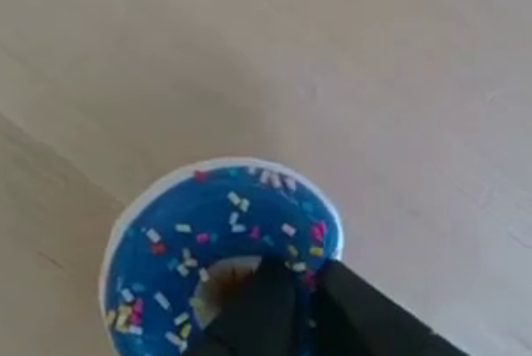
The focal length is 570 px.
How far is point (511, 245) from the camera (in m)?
0.126
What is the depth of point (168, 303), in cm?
10.0
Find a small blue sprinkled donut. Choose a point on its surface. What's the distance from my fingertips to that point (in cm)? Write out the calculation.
Where the fingertips would meet: pixel (309, 295), depth ~ 10.9 cm
Small blue sprinkled donut: pixel (230, 209), depth ~ 10.0 cm
Ahead = object depth - fingertip depth = 10.0 - 10.9 = -0.9 cm
Right of the fingertips ~ -1.5 cm
Down from the fingertips ~ -1.6 cm
Distance = sqrt(ahead**2 + right**2 + down**2) = sqrt((-0.9)**2 + (-1.5)**2 + (-1.6)**2) = 2.4 cm
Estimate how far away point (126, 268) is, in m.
0.099
